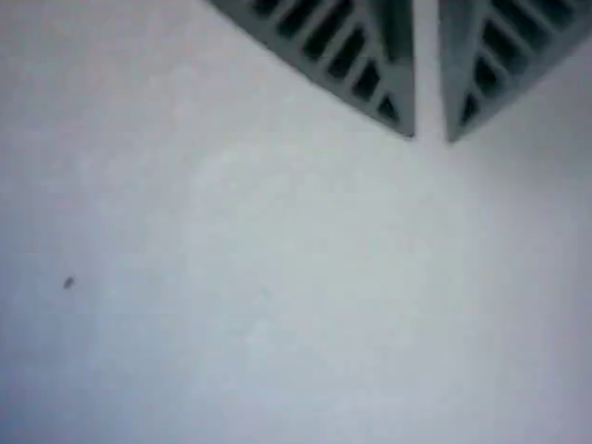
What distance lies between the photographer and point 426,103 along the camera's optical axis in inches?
7.67

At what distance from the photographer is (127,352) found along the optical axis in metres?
0.156

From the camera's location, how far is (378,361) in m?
0.162

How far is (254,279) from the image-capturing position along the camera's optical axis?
0.167 meters

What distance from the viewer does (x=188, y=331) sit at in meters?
0.160

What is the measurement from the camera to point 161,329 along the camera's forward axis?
0.159 m

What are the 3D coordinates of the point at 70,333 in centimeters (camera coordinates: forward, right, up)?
(15.7, -8.3, -4.1)

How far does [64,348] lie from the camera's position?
0.510 ft

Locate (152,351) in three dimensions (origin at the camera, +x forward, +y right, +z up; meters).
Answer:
(0.157, -0.052, -0.047)

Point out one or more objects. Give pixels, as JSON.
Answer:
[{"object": "white paper", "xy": [279, 299]}]

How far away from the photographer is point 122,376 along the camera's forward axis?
154 mm
